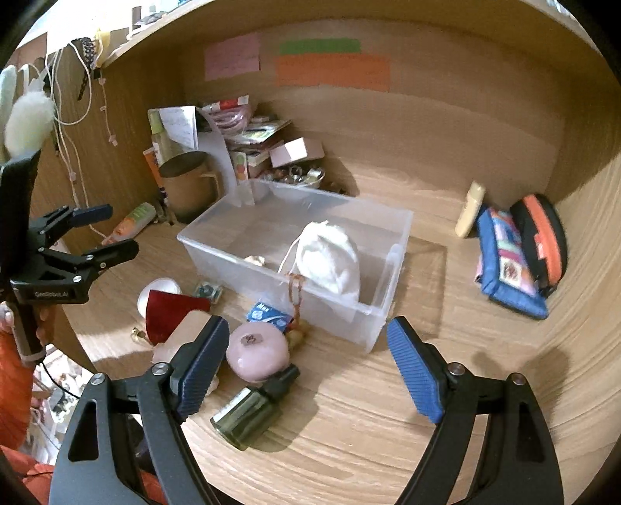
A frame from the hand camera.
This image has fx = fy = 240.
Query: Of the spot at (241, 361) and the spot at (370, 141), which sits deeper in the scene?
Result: The spot at (370, 141)
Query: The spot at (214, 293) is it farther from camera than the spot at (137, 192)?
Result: No
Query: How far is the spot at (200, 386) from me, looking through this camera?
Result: 7.3 centimeters
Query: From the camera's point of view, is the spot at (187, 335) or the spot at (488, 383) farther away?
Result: The spot at (187, 335)
